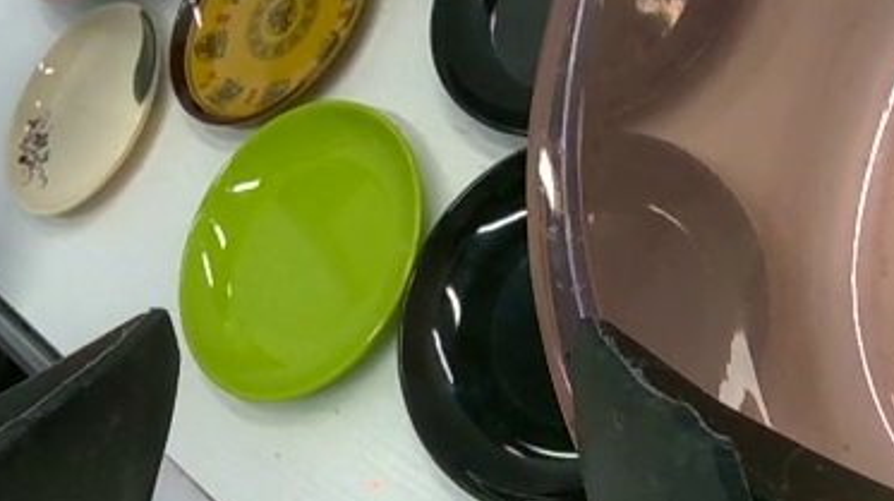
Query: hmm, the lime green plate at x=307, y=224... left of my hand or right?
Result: left
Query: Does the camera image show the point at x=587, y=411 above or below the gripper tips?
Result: below
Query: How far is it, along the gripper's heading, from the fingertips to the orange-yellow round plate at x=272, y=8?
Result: approx. 362 mm
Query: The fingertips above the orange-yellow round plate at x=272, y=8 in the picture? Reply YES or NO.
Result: NO
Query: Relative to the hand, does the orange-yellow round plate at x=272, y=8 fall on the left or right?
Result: left
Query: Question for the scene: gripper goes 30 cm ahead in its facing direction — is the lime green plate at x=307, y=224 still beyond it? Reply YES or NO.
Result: NO
